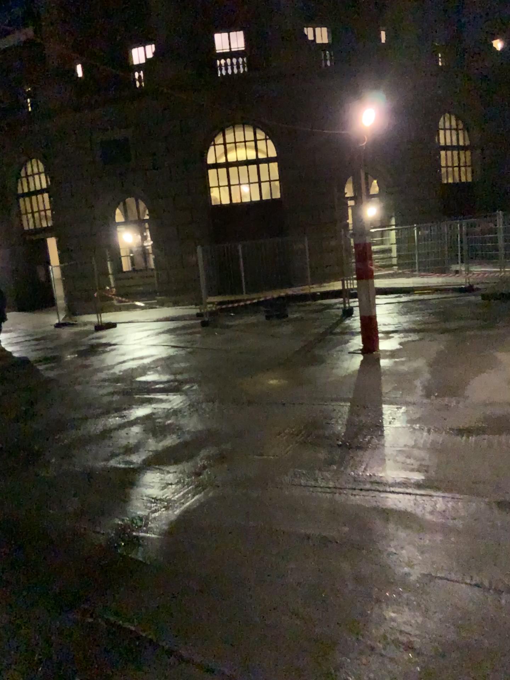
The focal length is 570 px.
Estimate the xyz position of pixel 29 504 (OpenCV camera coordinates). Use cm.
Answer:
(-133, 102, 336)

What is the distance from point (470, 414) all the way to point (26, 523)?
325 cm

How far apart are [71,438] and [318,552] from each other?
9.05 feet

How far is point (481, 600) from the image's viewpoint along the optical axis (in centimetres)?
217

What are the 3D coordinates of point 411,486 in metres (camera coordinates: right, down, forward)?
(0.92, 0.89, 3.29)

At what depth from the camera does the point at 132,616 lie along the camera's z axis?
228cm

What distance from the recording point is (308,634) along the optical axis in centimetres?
205

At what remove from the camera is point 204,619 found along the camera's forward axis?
220 centimetres

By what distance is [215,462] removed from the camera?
398 cm

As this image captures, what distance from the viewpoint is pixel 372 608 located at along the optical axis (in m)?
2.18

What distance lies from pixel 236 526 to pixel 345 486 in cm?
75

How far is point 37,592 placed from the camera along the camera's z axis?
2.52 metres

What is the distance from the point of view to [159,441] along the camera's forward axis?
4.53 m

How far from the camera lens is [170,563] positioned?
264 cm

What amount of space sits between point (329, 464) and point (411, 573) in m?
1.36

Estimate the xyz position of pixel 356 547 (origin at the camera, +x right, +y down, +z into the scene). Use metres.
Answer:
(0.48, 1.00, 2.65)
